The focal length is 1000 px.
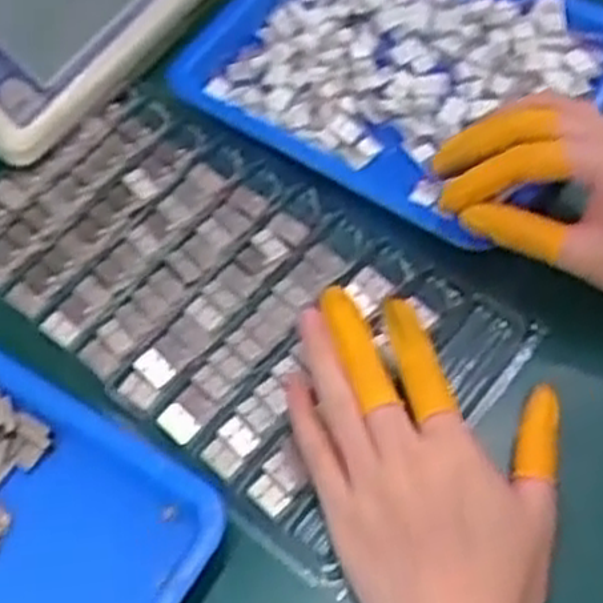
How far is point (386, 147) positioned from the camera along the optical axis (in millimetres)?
534

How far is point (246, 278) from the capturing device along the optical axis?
50.9 centimetres

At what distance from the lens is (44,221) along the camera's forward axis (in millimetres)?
533

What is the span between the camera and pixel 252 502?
453 millimetres

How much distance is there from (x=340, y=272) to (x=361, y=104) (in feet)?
0.335

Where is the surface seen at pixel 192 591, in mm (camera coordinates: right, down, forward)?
(-46, 122, 424)

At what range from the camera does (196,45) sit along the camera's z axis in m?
0.561

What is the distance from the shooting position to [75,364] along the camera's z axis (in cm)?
49.2

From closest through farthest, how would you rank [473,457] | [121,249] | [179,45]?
[473,457] < [121,249] < [179,45]

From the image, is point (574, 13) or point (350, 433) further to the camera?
point (574, 13)

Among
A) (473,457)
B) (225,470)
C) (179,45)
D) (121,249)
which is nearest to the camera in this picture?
(473,457)

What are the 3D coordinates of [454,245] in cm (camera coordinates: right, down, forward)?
(7.6, -2.8, 50.0)

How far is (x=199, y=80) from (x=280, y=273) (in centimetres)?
13.0

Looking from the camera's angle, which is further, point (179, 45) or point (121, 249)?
point (179, 45)

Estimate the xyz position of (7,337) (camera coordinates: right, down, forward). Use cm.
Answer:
(-14.7, 1.8, 49.3)

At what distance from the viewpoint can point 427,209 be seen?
1.688 feet

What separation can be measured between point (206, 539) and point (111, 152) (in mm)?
231

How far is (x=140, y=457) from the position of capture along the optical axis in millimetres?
455

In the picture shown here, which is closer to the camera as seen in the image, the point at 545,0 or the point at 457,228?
the point at 457,228

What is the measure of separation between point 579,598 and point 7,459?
265 millimetres

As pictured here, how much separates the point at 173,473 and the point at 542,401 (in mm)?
165

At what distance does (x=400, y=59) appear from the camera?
0.563 meters

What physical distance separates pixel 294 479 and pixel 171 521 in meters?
0.059
